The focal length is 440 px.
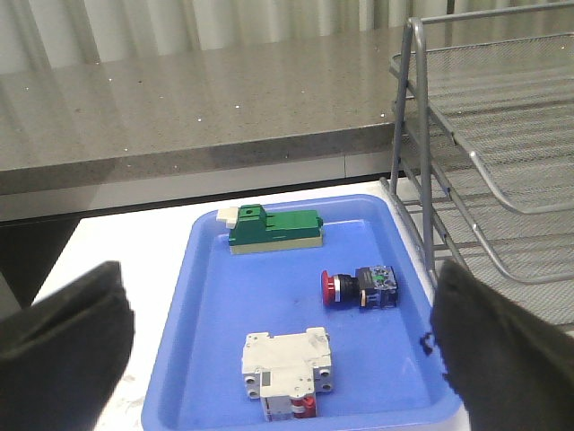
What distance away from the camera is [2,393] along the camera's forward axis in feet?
0.217

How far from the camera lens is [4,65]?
1140 mm

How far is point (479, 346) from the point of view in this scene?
88mm

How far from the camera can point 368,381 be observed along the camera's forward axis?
1.277 feet

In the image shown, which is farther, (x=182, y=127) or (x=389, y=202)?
(x=182, y=127)

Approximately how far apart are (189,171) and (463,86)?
0.392 m

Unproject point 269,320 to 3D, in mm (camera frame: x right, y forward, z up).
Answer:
(-19, 461, -128)

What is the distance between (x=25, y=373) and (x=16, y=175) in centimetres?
66.9

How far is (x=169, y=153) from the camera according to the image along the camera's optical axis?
25.06 inches

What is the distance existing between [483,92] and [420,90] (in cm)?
16.5

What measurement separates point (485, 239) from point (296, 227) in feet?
0.781

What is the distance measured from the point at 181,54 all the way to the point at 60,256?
2.214 feet

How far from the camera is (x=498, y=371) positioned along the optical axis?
0.083 m

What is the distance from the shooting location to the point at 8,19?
1.096m

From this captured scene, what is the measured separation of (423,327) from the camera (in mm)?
400

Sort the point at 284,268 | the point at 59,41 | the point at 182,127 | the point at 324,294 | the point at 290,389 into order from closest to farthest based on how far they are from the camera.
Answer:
1. the point at 290,389
2. the point at 324,294
3. the point at 284,268
4. the point at 182,127
5. the point at 59,41

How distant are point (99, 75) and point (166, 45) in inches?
7.53

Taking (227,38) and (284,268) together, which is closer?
(284,268)

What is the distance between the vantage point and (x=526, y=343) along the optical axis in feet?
0.246

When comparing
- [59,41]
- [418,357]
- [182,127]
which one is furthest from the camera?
[59,41]

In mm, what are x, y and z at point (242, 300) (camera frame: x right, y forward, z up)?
(-50, 489, -114)

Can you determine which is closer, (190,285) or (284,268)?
(190,285)

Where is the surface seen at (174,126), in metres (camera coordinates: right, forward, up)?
(-0.181, 0.710, 0.114)
